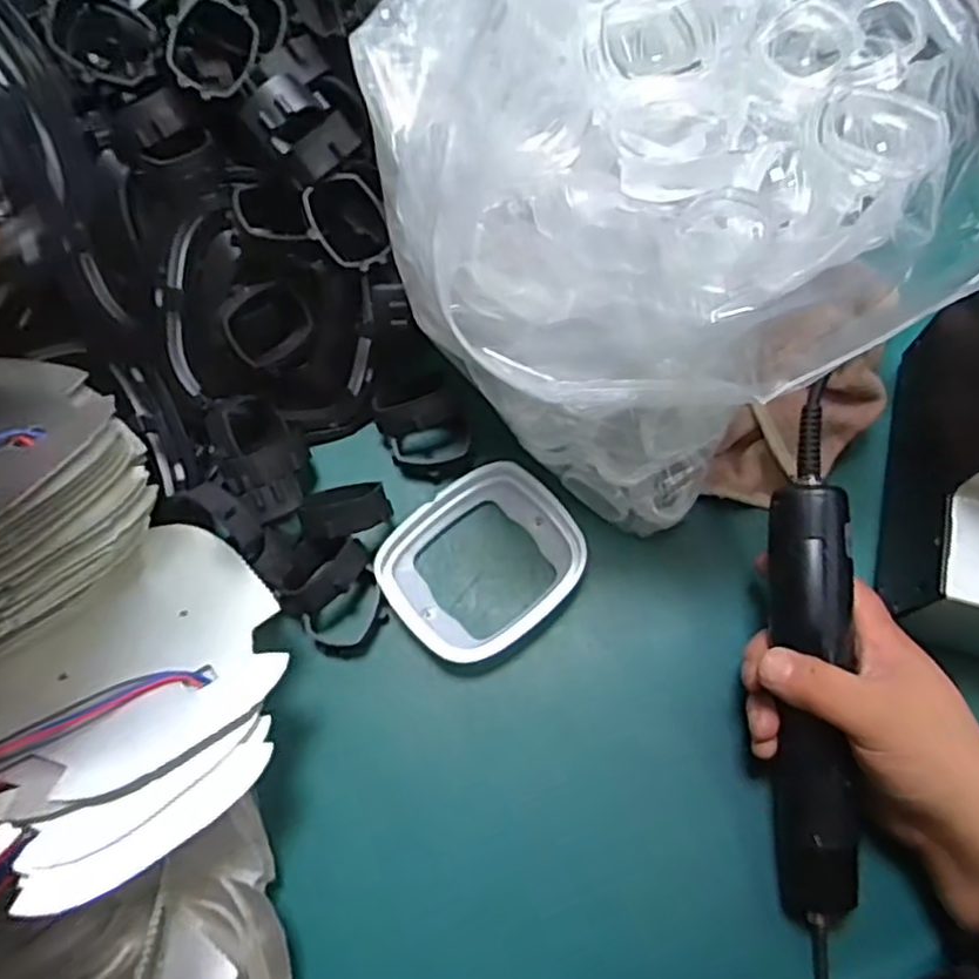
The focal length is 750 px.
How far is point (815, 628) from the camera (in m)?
0.344
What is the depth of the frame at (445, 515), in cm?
41.7
